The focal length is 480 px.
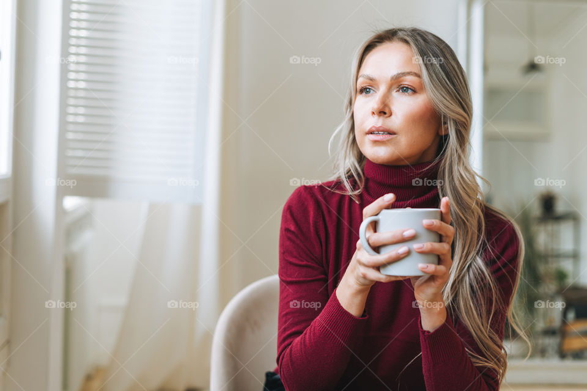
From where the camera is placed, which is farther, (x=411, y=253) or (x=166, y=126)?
(x=166, y=126)

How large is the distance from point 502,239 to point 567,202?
4.27 ft

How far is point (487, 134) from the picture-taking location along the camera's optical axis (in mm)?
2012

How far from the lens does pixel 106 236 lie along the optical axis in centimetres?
199

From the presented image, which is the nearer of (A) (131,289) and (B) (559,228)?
(A) (131,289)

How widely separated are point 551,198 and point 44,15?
2.06m

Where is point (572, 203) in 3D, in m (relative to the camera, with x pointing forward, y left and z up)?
(2.09, -1.20, -0.03)

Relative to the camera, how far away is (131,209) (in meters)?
1.98

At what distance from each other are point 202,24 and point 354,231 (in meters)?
1.13

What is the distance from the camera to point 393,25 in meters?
1.89

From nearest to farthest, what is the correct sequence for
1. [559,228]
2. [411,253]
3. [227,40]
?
[411,253] → [227,40] → [559,228]

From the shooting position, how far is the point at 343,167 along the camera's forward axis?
3.65ft

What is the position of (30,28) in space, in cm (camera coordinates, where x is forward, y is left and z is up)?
(153, 83, 53)

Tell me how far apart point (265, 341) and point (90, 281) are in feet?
3.56

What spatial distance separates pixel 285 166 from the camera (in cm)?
194

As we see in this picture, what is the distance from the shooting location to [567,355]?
2066 millimetres

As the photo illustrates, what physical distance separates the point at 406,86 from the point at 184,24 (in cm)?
110

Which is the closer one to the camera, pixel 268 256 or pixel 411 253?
pixel 411 253

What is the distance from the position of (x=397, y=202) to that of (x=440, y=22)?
50.4 inches

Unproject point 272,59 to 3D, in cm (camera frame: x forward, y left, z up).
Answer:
(191, 8, 54)

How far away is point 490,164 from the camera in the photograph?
202 cm

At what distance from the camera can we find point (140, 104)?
1751mm

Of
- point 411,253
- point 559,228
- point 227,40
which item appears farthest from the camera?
point 559,228
